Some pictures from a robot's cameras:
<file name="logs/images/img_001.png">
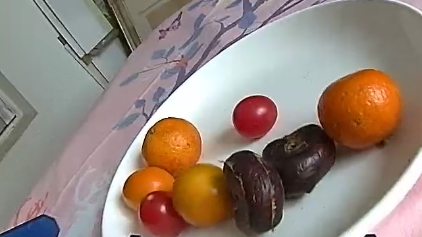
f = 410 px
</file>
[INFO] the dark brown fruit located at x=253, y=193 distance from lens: 19.2 cm
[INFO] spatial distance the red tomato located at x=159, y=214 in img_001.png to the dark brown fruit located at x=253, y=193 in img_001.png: 7.9 cm
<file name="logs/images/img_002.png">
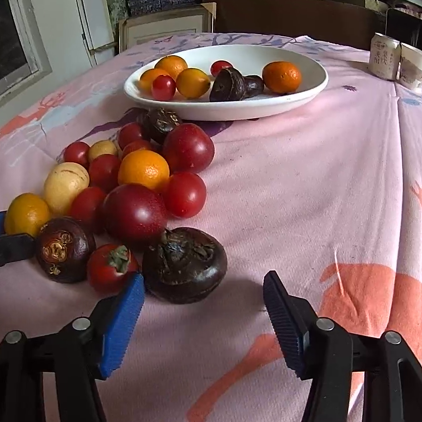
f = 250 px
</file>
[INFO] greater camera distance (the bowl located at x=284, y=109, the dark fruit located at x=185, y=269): the bowl
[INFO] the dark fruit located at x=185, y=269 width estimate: 4.3 cm
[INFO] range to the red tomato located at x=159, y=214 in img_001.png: 24.3 cm
